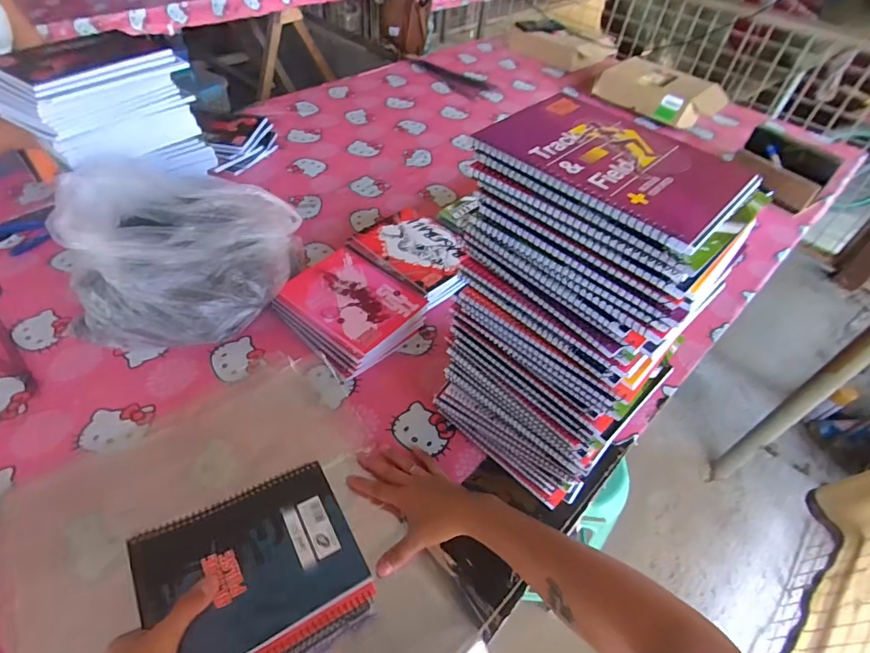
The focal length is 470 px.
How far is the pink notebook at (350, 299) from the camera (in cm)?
75.6
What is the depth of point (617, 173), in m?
0.381
